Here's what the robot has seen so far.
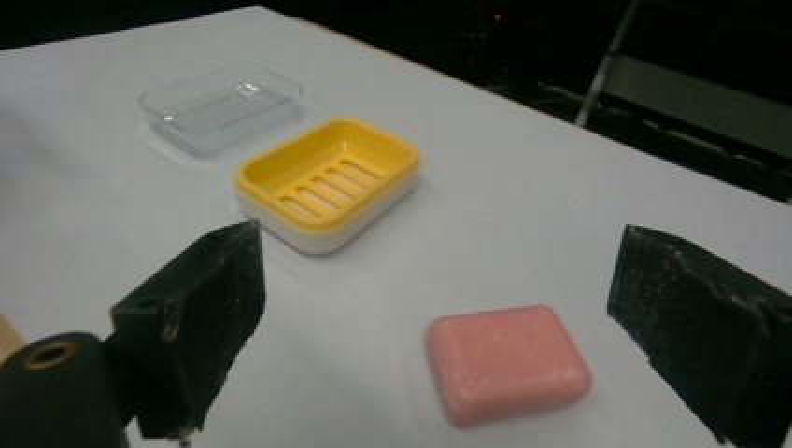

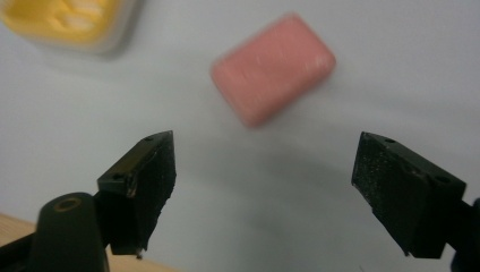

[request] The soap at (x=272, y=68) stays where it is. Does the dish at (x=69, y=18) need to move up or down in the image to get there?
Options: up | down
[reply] down
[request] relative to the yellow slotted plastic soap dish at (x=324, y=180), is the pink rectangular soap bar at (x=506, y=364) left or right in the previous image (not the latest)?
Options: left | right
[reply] right
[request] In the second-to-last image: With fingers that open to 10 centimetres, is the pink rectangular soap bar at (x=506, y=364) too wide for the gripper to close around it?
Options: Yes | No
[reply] No
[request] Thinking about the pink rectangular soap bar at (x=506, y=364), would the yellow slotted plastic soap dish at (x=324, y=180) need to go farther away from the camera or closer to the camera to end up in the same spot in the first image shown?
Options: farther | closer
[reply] closer
